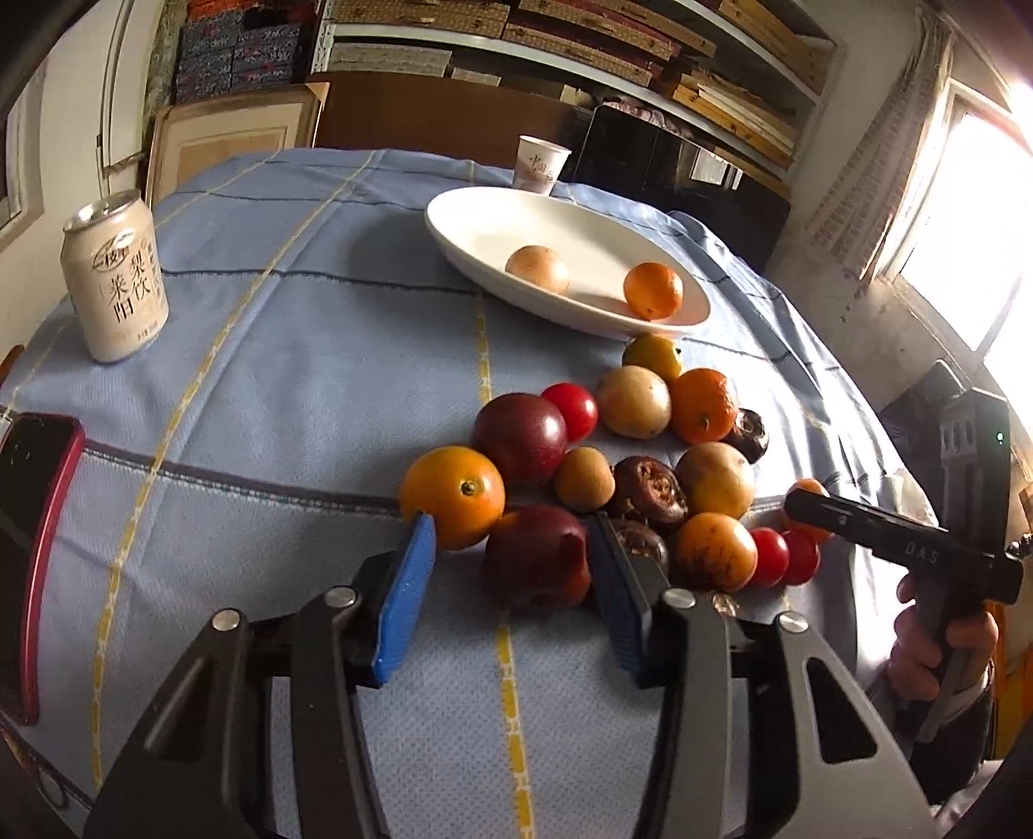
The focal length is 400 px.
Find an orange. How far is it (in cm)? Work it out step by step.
Position in the image: (453, 485)
Edges: (413, 462), (492, 527)
Span in the image = √((492 - 413)² + (527 - 462)²) = 102 px
Real span ≈ 3.5 cm
Depth = focal length × real span / span in the image = 400 × 3.5 / 102 = 13.7 cm
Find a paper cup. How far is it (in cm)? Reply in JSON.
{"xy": [540, 159], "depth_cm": 43.5}
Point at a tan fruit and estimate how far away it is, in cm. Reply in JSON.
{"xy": [715, 476], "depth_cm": 17.2}
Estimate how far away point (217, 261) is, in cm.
22.6
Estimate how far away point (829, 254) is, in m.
1.117
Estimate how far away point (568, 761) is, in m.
0.097
